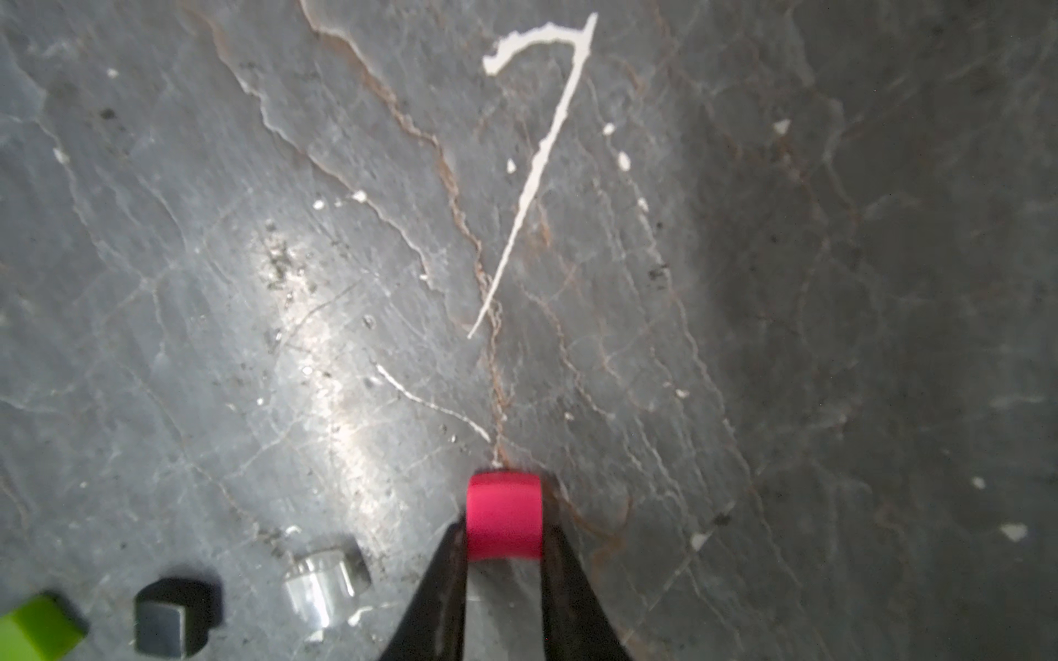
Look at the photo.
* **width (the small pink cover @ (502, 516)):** 2 cm
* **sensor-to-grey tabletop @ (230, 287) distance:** 9 cm
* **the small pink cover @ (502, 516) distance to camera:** 9 cm
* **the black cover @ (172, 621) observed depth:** 9 cm
